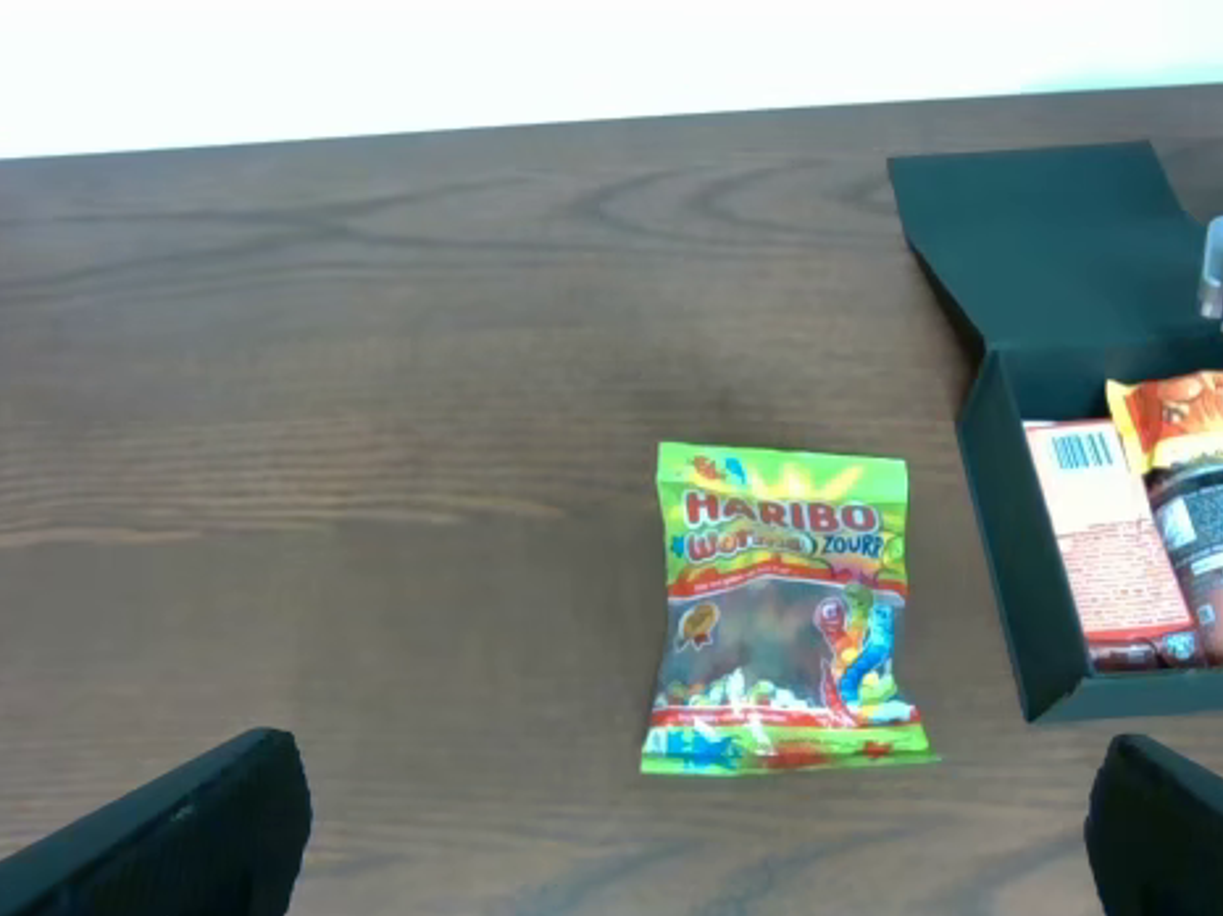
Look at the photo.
Edge to edge, the Haribo bag at (x=792, y=640) spans 12 cm.
